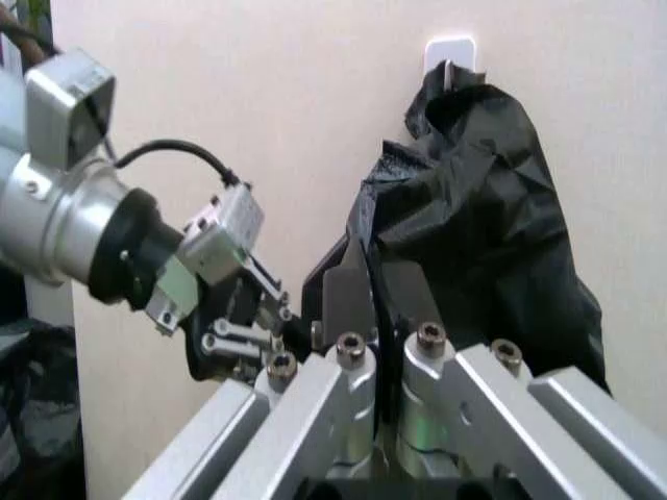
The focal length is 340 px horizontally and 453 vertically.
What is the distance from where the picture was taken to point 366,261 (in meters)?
0.12

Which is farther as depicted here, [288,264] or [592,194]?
[288,264]

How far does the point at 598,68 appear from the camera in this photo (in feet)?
1.03

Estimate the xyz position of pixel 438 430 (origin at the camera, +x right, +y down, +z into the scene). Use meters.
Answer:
(0.027, 0.034, 0.085)

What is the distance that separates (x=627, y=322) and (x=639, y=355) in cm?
2.6

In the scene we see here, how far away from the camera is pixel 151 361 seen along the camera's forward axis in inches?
21.14

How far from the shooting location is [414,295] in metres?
0.10

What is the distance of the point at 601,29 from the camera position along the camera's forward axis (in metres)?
0.31

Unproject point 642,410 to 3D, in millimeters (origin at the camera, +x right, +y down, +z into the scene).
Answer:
(309, 118, 329)

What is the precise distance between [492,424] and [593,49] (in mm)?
370

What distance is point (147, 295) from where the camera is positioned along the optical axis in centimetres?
24.8

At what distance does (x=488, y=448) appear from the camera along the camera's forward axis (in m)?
0.07

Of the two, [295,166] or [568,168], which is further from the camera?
[295,166]

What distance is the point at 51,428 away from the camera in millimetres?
583

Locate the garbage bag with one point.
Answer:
[479,207]

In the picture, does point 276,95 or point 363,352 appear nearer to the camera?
point 363,352

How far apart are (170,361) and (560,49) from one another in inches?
22.98
